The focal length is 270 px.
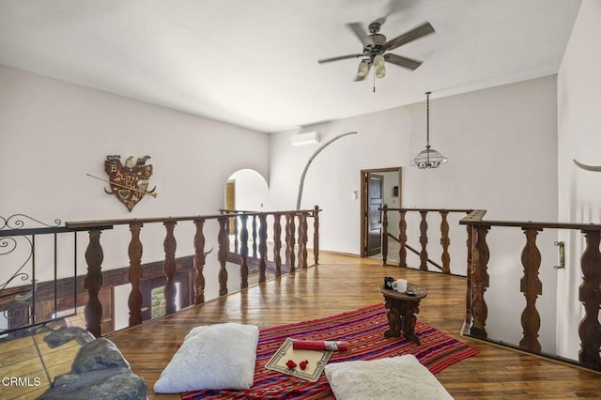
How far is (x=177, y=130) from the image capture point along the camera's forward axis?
5508mm

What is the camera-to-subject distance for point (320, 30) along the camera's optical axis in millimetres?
2854

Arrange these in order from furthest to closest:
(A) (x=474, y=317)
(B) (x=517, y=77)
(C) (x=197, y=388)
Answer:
(B) (x=517, y=77), (A) (x=474, y=317), (C) (x=197, y=388)

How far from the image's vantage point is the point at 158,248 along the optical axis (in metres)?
5.23

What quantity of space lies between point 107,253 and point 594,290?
576 centimetres

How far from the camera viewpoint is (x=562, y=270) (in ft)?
11.5

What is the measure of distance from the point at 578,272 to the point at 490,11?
2.60m

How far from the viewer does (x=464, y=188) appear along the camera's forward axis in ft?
15.0

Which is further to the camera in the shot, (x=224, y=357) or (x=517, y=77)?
(x=517, y=77)

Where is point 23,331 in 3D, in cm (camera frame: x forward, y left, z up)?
(186, 188, -90)

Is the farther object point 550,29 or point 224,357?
point 550,29

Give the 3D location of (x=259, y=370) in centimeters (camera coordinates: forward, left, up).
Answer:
(179, 27, -111)

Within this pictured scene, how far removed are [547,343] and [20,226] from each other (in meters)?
7.43

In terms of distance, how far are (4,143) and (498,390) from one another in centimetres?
571

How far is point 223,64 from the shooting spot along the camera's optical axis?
3.57 m

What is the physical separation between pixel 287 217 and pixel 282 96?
211cm

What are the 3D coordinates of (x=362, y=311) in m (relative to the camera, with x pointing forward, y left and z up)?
(2.77, -0.63, -1.13)

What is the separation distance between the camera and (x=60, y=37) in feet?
9.82

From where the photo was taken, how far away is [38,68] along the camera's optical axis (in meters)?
3.70

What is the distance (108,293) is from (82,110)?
3.02 m

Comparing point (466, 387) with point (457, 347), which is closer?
point (466, 387)

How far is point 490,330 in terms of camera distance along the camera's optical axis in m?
4.06

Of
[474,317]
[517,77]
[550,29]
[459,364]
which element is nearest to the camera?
[459,364]
